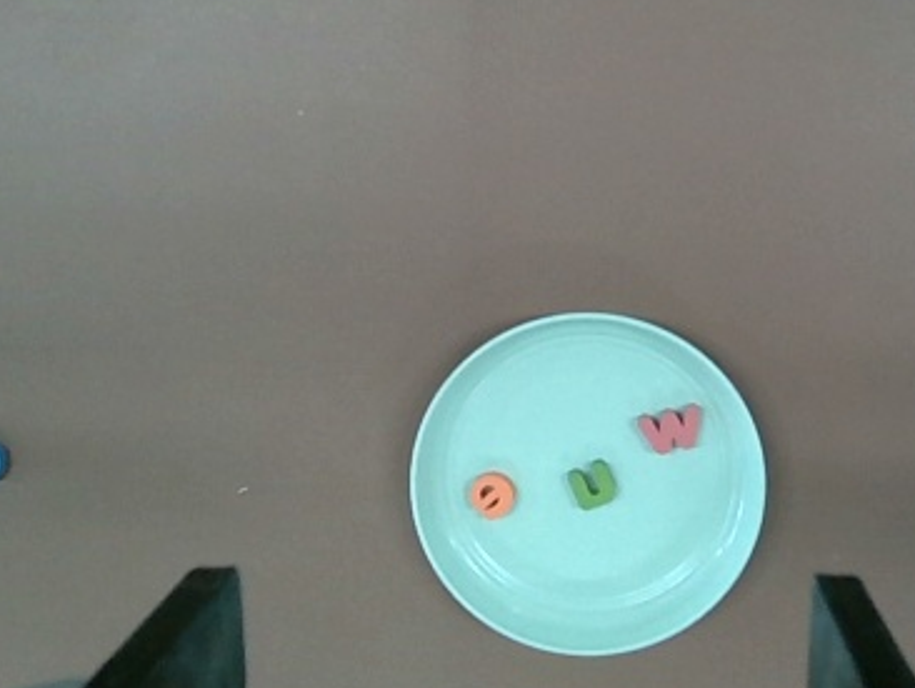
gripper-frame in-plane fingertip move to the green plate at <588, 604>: right: 0.9cm, down: 19.5cm
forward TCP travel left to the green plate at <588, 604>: 37.9cm
